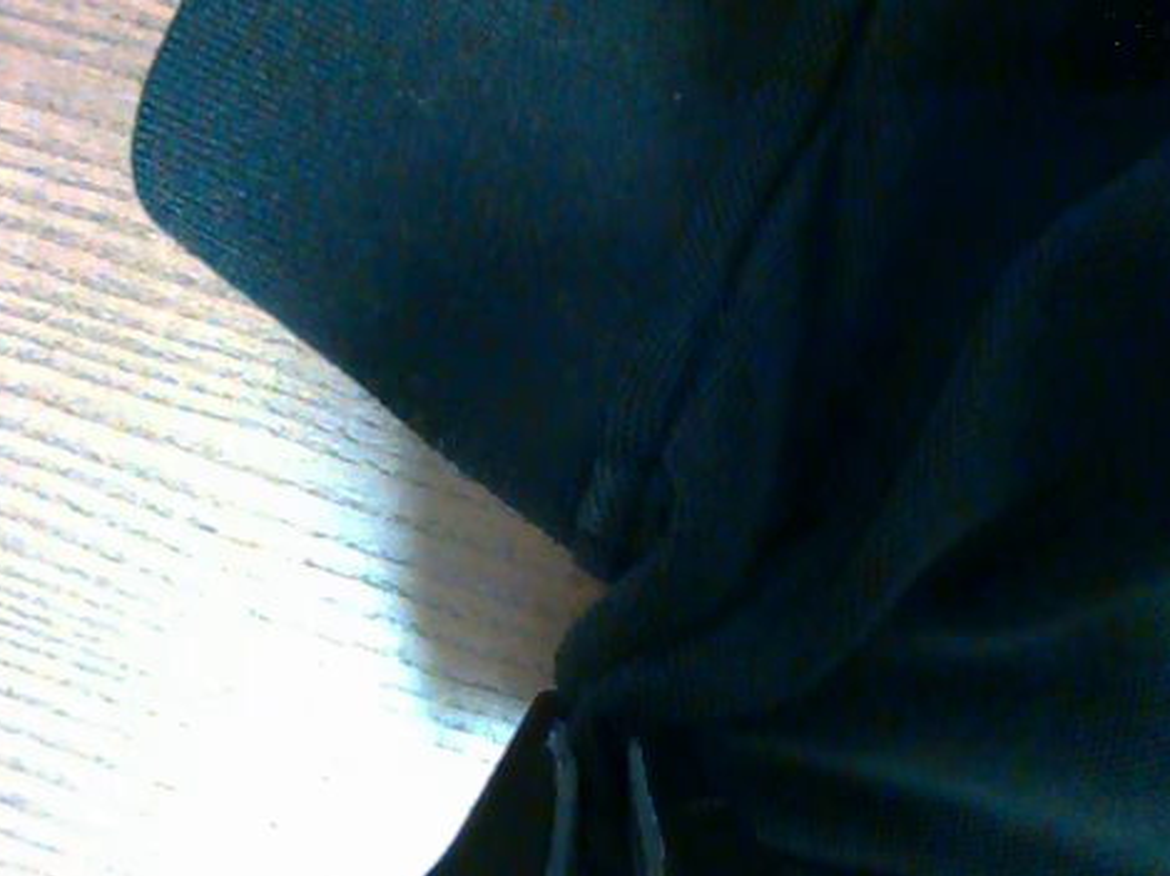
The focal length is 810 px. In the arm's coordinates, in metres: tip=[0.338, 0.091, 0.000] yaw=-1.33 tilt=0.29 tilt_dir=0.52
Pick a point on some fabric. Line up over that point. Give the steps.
Fabric: at (872, 297)
Spot straight below the gripper: (601, 704)
Offset right in the picture ~ 0.030 m
Offset up in the picture ~ 0.051 m
Picture right, in the arm's axes = (cos(yaw), sin(yaw)) = (cos(-1.33), sin(-1.33)) = (0.238, -0.971)
Picture up, in the arm's axes = (-sin(yaw), cos(yaw)) = (0.971, 0.238)
Move = offset right * picture right + offset up * picture up = 0.030 * (0.238, -0.971) + 0.051 * (0.971, 0.238) = (0.057, -0.017) m
New position = tip + move = (0.338, 0.091) + (0.057, -0.017) = (0.395, 0.074) m
Length of the move = sqrt(0.057**2 + (-0.017)**2) = 0.059 m
Lined up before moving (within 0.02 m)? 0.059 >= 0.02, so no
